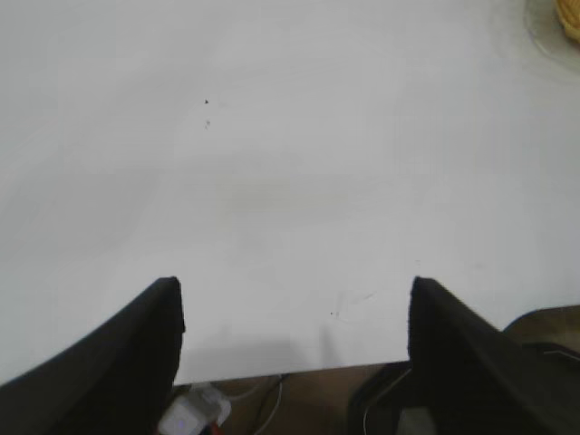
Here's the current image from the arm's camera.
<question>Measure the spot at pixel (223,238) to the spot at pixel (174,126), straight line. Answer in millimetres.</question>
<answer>About 106 millimetres</answer>
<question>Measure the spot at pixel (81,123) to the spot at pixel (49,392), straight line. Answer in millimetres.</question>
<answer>About 367 millimetres</answer>
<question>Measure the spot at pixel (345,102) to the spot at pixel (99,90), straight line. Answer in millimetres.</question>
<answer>About 211 millimetres</answer>
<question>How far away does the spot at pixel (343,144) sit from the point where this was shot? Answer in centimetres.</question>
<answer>About 37.6 centimetres</answer>
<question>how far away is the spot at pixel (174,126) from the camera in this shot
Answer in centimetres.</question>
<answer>About 39.0 centimetres</answer>
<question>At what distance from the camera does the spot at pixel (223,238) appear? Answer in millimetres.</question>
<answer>About 361 millimetres</answer>
